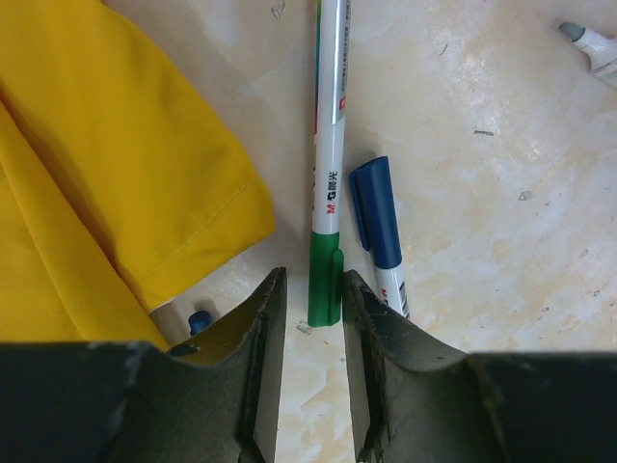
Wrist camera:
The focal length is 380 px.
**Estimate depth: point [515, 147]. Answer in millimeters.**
138 mm

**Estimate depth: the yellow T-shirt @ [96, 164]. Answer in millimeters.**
120 mm

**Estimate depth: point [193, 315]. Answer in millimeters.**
156 mm

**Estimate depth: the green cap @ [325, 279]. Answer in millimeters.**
145 mm

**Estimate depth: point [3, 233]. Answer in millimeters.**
111 mm

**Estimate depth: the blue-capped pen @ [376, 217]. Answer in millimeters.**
136 mm

